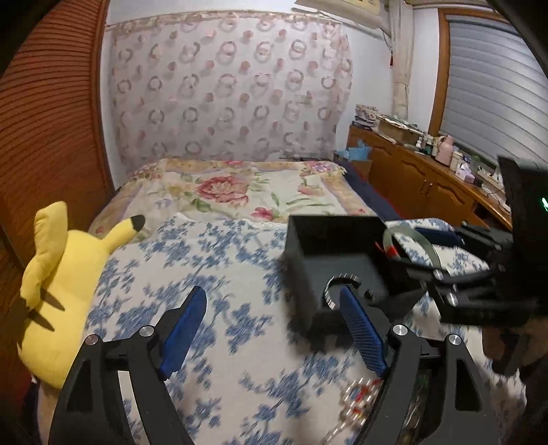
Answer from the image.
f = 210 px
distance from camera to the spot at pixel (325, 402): 132 mm
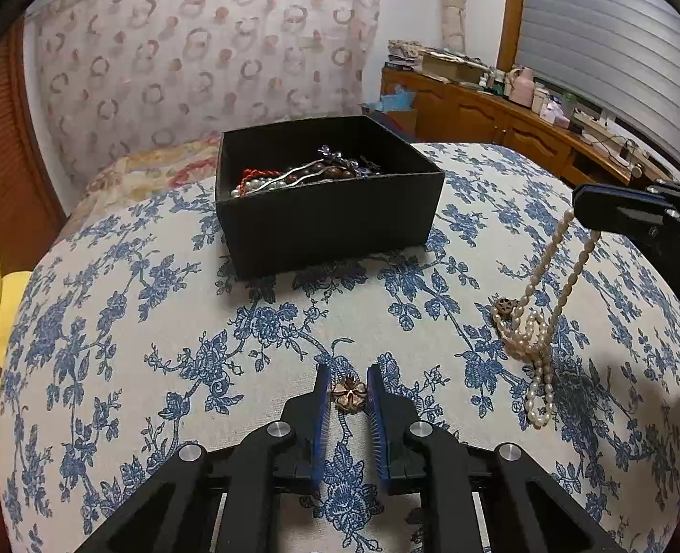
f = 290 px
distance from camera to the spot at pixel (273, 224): 147 mm
